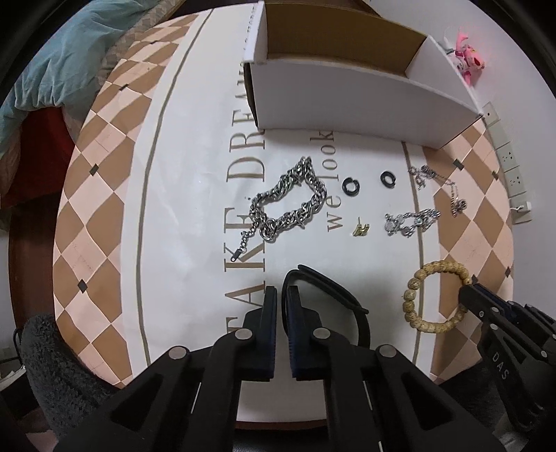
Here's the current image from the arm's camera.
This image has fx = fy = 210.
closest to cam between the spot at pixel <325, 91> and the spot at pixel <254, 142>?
spot at pixel <325, 91>

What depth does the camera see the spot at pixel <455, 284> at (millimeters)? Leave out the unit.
140

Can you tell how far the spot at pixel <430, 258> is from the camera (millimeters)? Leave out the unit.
143

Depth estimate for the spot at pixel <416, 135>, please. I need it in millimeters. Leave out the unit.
142

